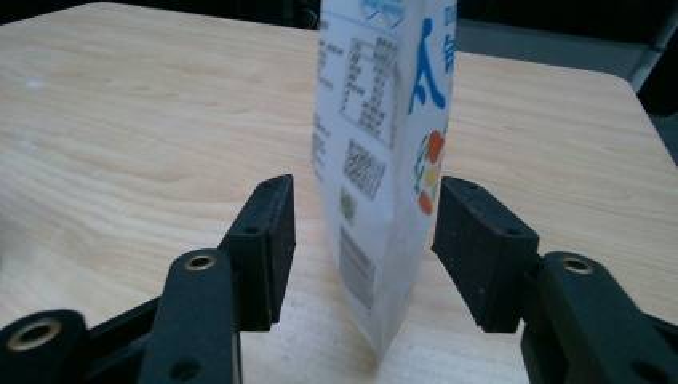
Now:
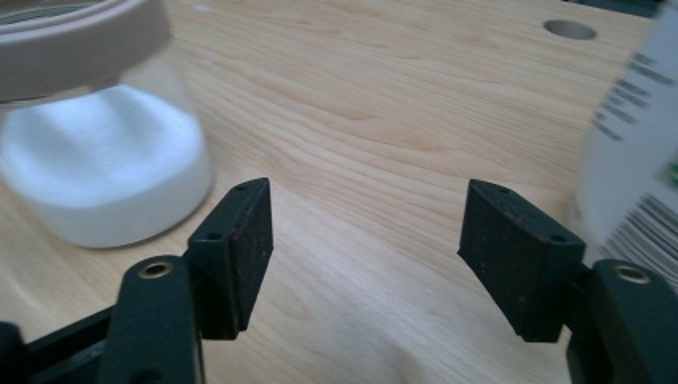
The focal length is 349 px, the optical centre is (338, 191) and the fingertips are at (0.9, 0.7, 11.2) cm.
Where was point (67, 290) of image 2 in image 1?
out of view
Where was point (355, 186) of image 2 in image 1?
[151, 249]
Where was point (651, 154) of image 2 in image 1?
[333, 190]
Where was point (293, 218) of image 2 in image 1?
[79, 292]
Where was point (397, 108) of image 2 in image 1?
[212, 163]
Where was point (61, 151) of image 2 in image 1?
out of view
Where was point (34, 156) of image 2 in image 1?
out of view
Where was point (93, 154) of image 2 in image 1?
out of view
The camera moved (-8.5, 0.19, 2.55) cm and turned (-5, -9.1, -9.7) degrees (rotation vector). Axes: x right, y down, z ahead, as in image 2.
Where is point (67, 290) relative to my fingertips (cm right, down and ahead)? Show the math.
Same point in image 1: out of view, so can't triangulate
Estimated depth ≈ 14.1 cm
Right of the camera ≈ -11.1 cm
Down from the camera ≈ 4.0 cm
Offset = (right, down, depth) - fingertips = (-11.1, 4.0, 14.1) - (0.9, 0.7, 11.2) = (-12.0, 3.3, 2.9) cm
Between the fingers? no
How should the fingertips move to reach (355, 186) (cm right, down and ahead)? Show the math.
Same point in image 1: (151, 249)
Lens distortion: small
With the camera's turn undone = (151, 249) rotated by (5, 9.1, 9.7) degrees = (214, 190)
Parallax in x = 214 - 355 = -141 px
Pixels from centre = 214 - 338 = -124 px
Depth = (focal length · move right - pixels from centre · move ahead) / parallax = (349 · (-8.5) - (-124) · 2.55) / (-141) = (-2966.5 - (-316.2)) / (-141) = -2650.3 / (-141) = 18.8 cm
Right of the camera = (x - centre x) · depth / focal length = (355 - 338) · 18.8 / 349 = 0.9 cm
Down from the camera = (y - centre y) · depth / focal length = (186 - 191) · 18.8 / 349 = -0.3 cm
Offset = (right, down, depth) - fingertips = (0.9, -0.3, 18.8) - (0.9, 0.7, 11.2) = (0.0, -1.0, 7.6) cm
Between the fingers? no
